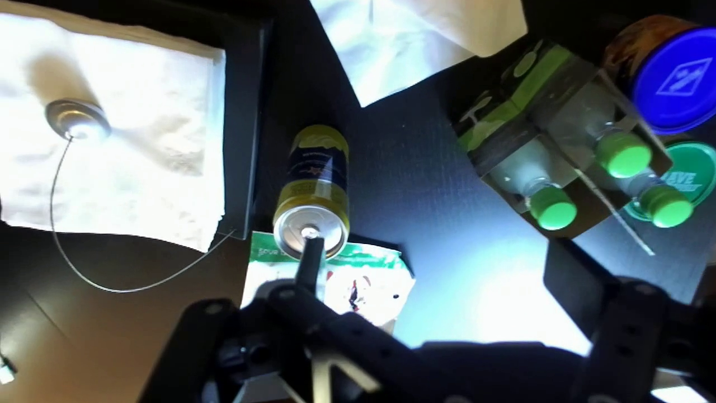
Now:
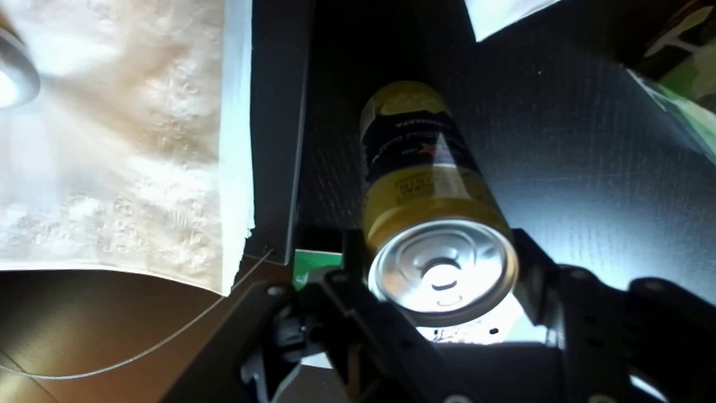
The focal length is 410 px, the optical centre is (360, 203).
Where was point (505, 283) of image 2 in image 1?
[341, 243]
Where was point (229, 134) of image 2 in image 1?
[208, 162]
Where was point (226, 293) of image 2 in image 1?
[206, 252]
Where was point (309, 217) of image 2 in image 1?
[262, 210]
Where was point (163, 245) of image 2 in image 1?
[169, 221]
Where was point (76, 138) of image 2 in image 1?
[126, 160]
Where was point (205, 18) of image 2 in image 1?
[198, 107]
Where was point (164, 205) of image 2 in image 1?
[171, 199]
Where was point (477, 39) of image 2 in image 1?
[362, 106]
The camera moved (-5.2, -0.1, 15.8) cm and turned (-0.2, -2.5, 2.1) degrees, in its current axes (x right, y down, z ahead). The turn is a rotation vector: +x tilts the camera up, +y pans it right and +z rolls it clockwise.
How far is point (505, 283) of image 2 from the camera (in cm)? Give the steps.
Match in image 1: (341, 243)
Lens distortion: small
Corrected for the turn = (341, 243) rotated by (0.2, 2.5, -2.1) degrees = (360, 242)
Parallax in x = 360 - 505 = -145 px
Pixels from centre = 360 - 360 = 0 px
Depth = (focal length × move right - pixels from centre × move ahead) / parallax = (410 × (-5.2) - 0 × 15.8) / (-145) = (-2132 - 0) / (-145) = -2132 / (-145) = 14.7 cm
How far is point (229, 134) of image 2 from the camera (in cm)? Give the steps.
Match in image 1: (208, 162)
Lens distortion: small
Corrected for the turn = (208, 162) rotated by (0.2, 2.5, -2.1) degrees = (227, 166)
Parallax in y = 166 - 134 = 32 px
Pixels from centre = 166 - 203 = -37 px
Depth = (focal length × move down - pixels from centre × move ahead) / parallax = (410 × (-0.1) - (-37) × 15.8) / 32 = (-41 - (-584.6)) / 32 = 543.6 / 32 = 17.0 cm
